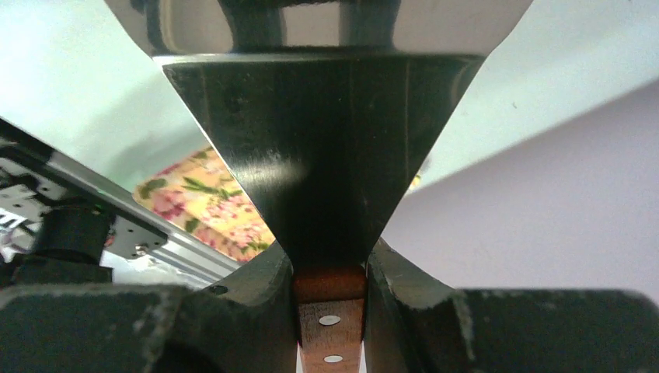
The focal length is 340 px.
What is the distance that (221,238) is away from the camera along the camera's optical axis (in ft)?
1.542

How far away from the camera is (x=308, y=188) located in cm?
7.8

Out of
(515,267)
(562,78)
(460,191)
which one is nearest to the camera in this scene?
(562,78)

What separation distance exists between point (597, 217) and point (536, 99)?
171mm

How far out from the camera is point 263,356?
6.3 cm

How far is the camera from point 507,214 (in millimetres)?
474

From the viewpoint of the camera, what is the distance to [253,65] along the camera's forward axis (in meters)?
0.060

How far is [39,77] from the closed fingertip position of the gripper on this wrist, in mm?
285

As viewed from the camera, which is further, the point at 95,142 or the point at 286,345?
the point at 95,142

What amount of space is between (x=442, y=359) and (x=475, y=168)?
19.98 inches

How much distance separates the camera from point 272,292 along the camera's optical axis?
0.234 feet

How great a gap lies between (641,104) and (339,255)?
22.79 inches

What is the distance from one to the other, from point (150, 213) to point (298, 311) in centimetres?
38.5

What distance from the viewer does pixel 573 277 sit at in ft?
1.314

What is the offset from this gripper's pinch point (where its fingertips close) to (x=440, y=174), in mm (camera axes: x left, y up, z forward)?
(-155, 36, 328)

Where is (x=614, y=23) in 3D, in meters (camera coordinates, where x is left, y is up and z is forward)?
(-0.294, 0.171, 0.345)

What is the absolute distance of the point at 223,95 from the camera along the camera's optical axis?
63 millimetres

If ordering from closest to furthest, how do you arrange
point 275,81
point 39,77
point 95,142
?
point 275,81 < point 39,77 < point 95,142

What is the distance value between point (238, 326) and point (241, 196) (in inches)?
14.92

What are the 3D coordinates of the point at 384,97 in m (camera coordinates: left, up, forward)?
(-0.010, 0.018, 0.065)

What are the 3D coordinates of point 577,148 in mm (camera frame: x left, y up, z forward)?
(-352, 56, 475)

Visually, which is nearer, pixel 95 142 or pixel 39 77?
pixel 39 77

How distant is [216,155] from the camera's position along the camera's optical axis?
1.184ft

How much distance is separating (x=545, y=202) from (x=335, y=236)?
472 millimetres

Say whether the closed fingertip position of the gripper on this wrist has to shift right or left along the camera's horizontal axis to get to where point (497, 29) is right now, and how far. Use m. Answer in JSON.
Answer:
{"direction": "right", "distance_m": 0.030}

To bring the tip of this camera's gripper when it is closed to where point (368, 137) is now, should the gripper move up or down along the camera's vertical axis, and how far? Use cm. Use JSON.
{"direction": "up", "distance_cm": 2.8}

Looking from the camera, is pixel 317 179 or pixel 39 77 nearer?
pixel 317 179
